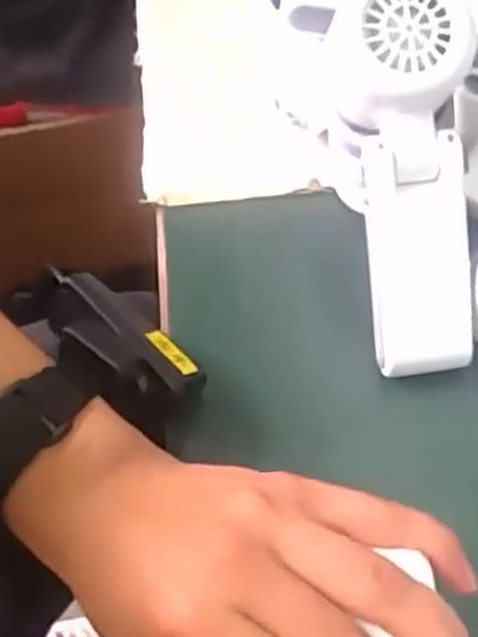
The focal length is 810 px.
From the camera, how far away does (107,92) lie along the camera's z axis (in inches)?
32.15

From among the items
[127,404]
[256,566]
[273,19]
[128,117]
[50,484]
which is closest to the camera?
[256,566]

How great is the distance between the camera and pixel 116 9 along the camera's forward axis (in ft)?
2.37

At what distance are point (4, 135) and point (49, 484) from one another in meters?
0.66

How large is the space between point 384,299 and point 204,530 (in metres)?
0.14

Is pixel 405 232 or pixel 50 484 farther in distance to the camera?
pixel 405 232

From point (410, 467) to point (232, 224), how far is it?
0.505 ft

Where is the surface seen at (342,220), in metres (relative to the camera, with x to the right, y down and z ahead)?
(0.052, -0.050, 0.408)

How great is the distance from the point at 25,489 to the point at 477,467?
18.5 centimetres

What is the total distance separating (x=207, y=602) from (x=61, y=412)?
103mm

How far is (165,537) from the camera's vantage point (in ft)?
0.85

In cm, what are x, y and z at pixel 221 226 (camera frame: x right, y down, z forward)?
(-0.9, -4.7, 41.7)

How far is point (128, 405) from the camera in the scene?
330 mm

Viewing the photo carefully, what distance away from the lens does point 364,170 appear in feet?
1.11

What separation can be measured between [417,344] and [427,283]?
0.087 ft

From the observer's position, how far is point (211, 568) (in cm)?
24.4

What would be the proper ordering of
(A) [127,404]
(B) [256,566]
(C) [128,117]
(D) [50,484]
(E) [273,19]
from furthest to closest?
(C) [128,117]
(E) [273,19]
(A) [127,404]
(D) [50,484]
(B) [256,566]

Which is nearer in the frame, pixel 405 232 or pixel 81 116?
pixel 405 232

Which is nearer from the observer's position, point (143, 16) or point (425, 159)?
point (425, 159)

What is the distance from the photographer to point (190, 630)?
0.23 m

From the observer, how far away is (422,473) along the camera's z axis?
0.34 metres

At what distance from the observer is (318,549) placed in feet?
0.83

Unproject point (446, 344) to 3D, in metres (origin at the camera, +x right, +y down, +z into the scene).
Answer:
(0.089, 0.011, 0.344)
